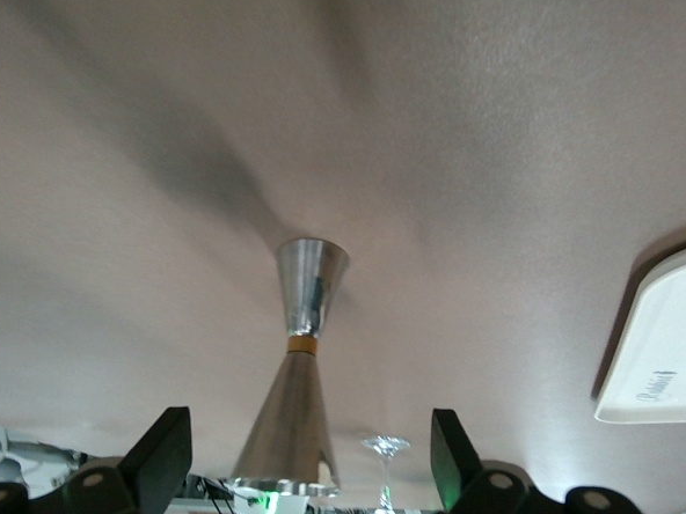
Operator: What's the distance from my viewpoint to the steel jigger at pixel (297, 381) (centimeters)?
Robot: 19.6 cm
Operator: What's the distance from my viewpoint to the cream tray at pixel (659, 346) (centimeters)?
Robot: 30.9 cm
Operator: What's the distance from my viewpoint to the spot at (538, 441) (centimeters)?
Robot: 57.8 cm
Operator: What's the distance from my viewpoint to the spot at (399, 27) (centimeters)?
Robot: 13.5 cm
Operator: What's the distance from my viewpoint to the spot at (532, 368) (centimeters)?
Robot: 36.1 cm
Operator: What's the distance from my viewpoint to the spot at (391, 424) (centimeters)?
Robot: 54.1 cm
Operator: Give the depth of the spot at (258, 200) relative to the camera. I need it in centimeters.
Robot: 20.6 cm
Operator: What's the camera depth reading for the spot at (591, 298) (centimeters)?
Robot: 26.2 cm
